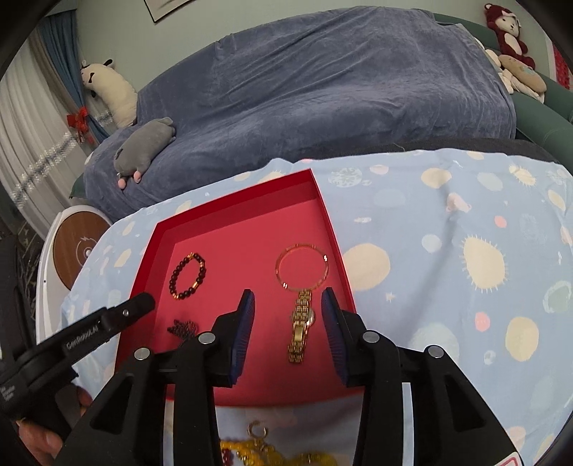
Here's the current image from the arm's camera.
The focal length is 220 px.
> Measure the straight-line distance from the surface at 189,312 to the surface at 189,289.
About 0.028 m, straight-line.
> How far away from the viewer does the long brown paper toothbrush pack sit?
I can't answer that: there isn't a long brown paper toothbrush pack in the photo.
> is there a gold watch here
Yes
